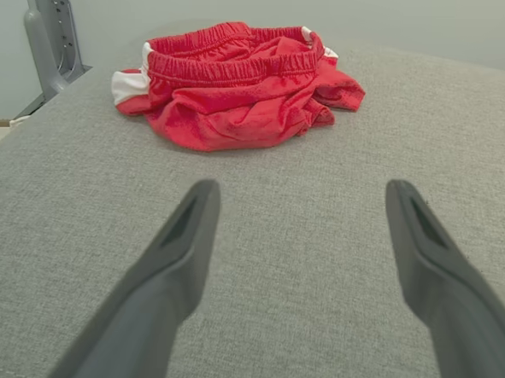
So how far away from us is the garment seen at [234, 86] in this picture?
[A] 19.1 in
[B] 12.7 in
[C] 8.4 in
B
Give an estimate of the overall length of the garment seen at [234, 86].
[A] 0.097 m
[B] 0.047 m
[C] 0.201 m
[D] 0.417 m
C
